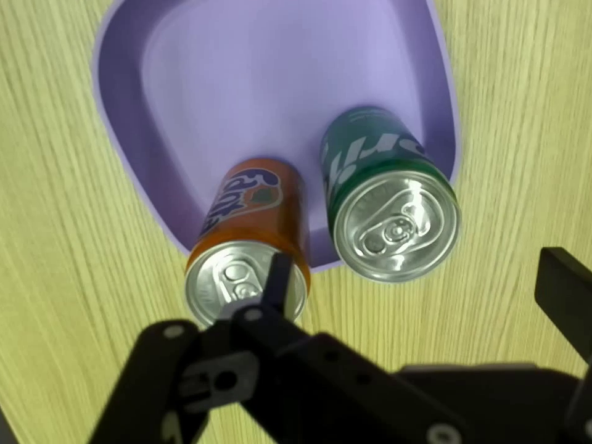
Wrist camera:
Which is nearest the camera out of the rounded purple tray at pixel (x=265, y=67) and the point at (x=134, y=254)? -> the rounded purple tray at pixel (x=265, y=67)
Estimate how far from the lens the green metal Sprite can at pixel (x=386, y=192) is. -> 0.180 meters
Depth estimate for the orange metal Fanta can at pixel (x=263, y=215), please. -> 0.206 meters
